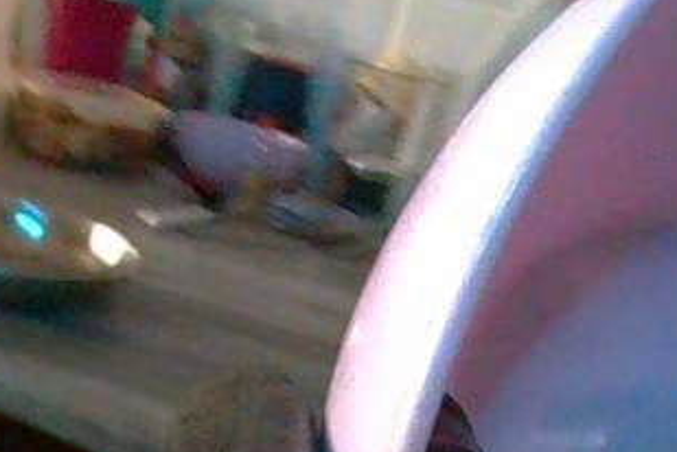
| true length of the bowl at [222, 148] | 12.7cm |
